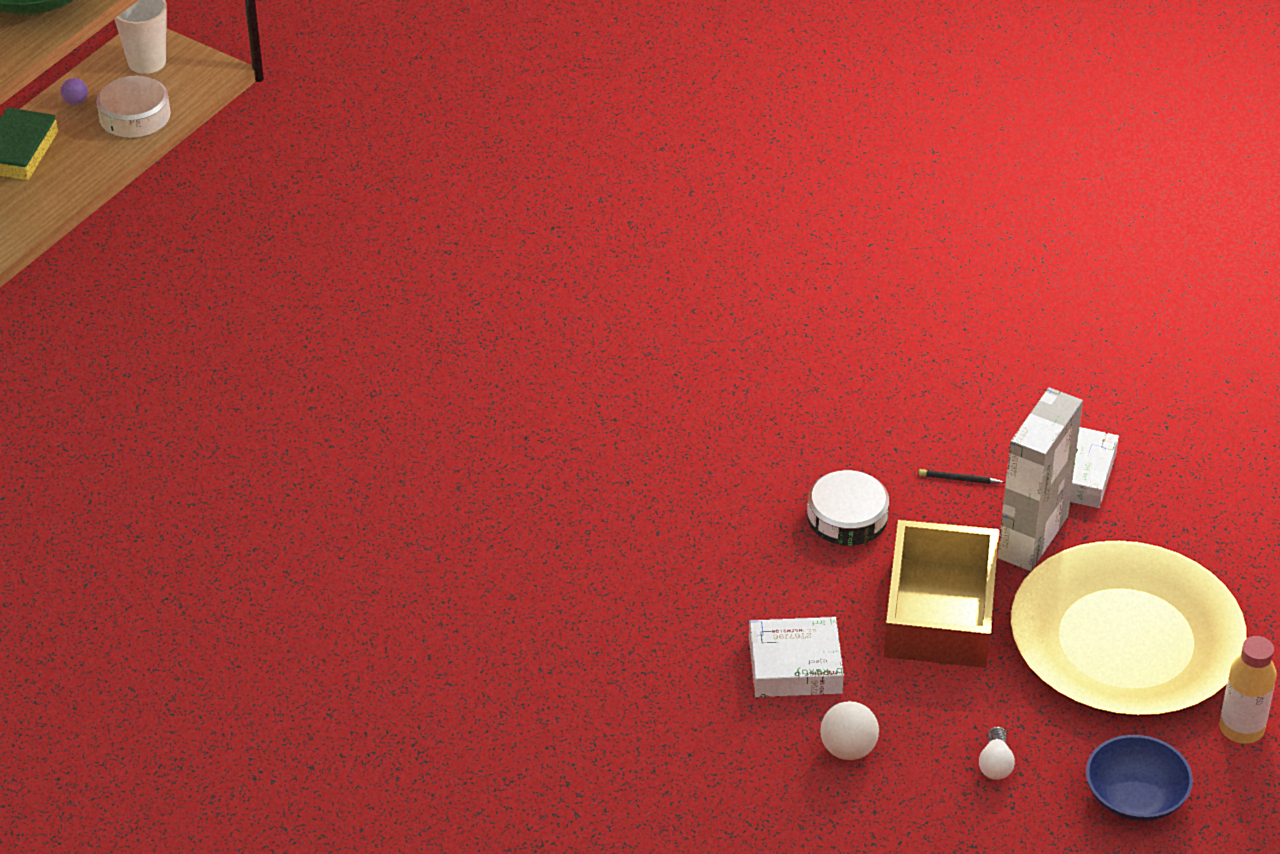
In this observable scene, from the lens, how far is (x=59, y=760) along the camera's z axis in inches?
119.19

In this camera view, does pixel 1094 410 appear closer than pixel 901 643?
No

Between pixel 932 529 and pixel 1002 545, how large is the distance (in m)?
0.080

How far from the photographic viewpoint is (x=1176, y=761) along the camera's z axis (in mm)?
2991

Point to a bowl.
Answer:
[1139,777]

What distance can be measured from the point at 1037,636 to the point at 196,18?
56.42 inches

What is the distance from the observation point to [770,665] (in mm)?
3076

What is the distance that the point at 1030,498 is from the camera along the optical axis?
3138mm

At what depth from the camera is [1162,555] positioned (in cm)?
319.4

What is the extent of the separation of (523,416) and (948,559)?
1.641 feet

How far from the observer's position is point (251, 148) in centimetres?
371.3

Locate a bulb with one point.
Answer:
(996,756)

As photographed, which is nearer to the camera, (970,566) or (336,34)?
(970,566)

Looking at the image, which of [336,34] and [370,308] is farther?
[336,34]

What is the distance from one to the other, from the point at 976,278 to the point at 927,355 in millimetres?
145

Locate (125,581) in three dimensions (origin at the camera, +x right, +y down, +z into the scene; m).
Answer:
(-0.532, 0.160, 3.200)

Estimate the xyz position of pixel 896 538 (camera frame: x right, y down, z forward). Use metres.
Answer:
(0.263, 0.114, 3.169)

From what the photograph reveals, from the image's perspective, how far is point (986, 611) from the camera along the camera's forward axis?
3.096 m

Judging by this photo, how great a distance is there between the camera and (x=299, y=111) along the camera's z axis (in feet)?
12.350
